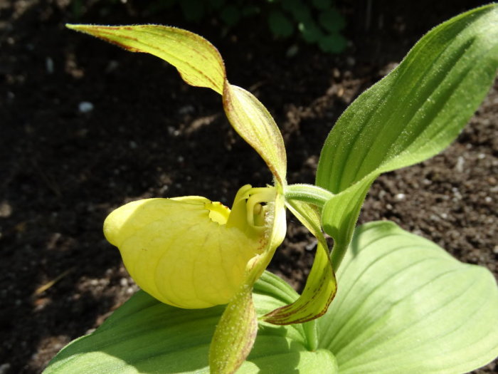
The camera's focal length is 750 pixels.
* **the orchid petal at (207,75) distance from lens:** 19 centimeters
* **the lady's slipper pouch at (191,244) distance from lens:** 21 centimeters
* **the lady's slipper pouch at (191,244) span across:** 3 centimeters
